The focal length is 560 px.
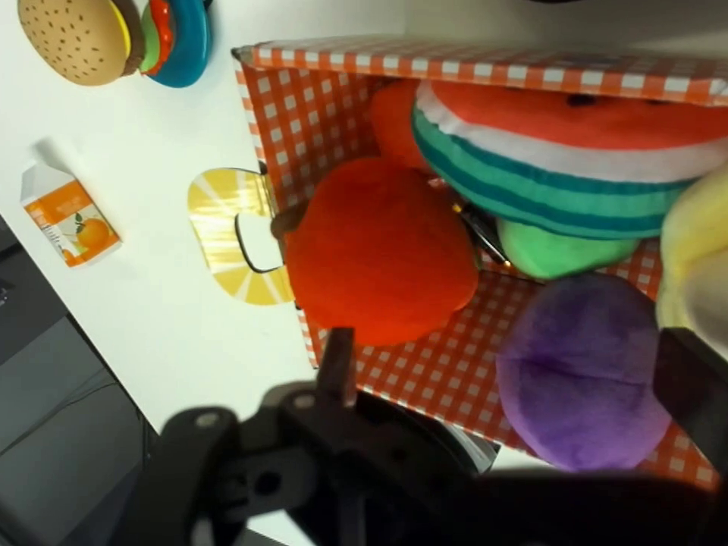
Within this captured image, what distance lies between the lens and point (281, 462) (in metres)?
0.11

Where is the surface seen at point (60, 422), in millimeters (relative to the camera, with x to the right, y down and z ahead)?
(-1555, 770, 2955)

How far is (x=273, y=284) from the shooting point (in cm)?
29.1

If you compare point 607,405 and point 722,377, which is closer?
point 722,377

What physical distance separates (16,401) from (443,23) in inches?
120.72

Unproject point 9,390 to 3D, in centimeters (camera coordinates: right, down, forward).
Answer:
(-164.6, 55.0, 269.2)

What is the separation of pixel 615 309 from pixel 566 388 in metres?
0.04

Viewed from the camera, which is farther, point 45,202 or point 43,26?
point 45,202

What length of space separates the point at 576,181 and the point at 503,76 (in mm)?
45

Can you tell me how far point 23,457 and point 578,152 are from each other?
327.3 centimetres

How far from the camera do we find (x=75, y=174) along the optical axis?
0.54 m

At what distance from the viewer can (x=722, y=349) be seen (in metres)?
0.15

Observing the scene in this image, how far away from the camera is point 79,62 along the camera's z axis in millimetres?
328

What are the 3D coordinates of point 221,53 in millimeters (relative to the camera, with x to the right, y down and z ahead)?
(-89, -138, 355)

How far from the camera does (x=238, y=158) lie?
406mm

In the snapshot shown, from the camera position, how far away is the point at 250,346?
566 millimetres

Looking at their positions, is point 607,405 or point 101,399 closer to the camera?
point 607,405

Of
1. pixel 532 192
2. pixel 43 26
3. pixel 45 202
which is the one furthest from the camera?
pixel 45 202

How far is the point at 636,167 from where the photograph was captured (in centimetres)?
17.2

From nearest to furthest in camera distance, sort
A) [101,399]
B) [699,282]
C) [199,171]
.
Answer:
[699,282], [199,171], [101,399]

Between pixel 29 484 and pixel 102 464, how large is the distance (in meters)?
0.43

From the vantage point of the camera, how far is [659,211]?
17.7cm

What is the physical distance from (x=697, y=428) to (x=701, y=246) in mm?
55
